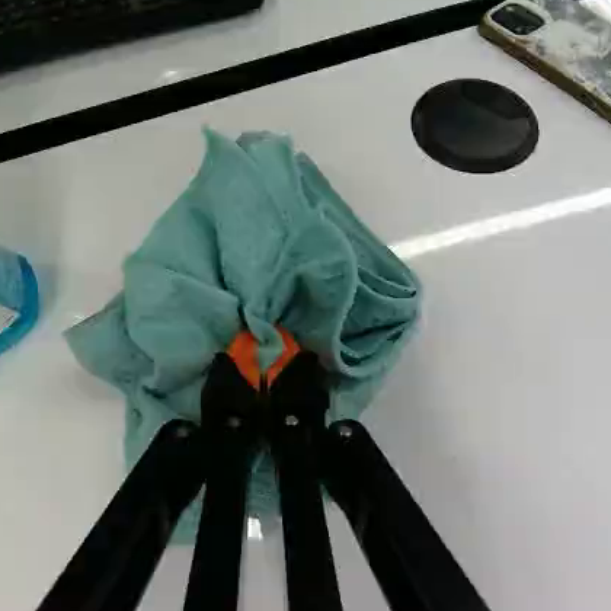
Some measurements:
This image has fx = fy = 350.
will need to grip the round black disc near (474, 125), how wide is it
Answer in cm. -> To fit around the round black disc near (474, 125), the fingers should spread 9.0 cm.
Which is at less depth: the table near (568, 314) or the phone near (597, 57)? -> Looking at the table near (568, 314) and the phone near (597, 57), what sits nearer the lens is the table.
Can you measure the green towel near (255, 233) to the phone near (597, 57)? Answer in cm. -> Straight-line distance, the green towel near (255, 233) to the phone near (597, 57): 32.4 cm.
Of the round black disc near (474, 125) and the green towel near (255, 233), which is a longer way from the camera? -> Comparing how far the round black disc near (474, 125) and the green towel near (255, 233) are from the camera, the farther is the round black disc.
